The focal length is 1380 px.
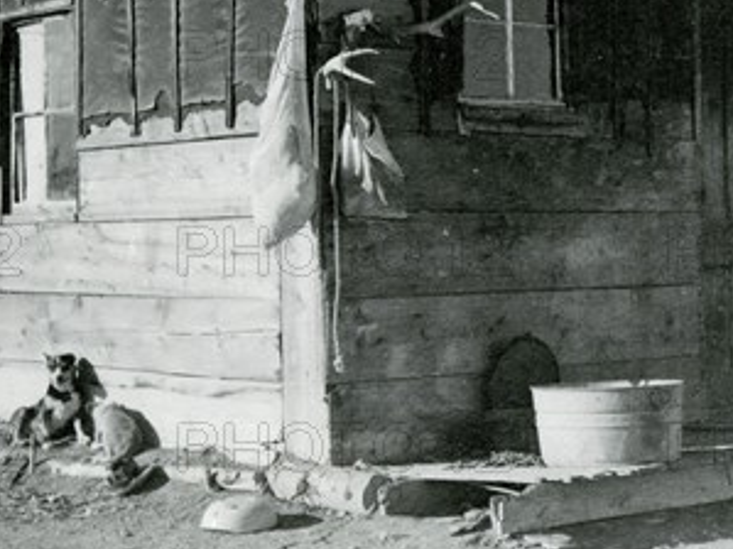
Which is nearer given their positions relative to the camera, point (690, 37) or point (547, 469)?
point (547, 469)

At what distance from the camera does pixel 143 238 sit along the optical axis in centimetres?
908

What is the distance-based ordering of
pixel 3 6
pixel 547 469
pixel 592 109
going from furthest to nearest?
pixel 3 6
pixel 592 109
pixel 547 469

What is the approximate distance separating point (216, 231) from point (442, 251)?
1430mm

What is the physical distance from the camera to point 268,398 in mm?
8215

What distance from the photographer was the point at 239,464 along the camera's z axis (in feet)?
27.2

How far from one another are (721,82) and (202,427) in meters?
4.20

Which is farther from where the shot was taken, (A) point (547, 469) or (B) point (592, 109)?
(B) point (592, 109)

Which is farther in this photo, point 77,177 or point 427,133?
point 77,177

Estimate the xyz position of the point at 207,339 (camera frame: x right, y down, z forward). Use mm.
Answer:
(-978, 395, 8596)

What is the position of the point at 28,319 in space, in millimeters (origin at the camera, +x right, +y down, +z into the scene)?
(-2473, 325, 10269)

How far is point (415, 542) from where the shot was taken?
6.89m

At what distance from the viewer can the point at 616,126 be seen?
28.6 ft

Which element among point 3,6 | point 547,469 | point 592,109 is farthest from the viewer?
point 3,6

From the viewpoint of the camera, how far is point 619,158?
8.78 m

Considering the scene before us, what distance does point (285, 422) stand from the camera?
8056mm

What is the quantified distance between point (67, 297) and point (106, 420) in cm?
111

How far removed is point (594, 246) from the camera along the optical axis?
8.68m

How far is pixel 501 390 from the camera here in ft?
26.9

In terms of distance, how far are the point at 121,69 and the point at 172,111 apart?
2.16 feet

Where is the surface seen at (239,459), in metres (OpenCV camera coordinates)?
(-0.76, 1.10, 8.37)

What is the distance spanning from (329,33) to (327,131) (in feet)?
1.83

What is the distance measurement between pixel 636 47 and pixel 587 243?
1.34 meters
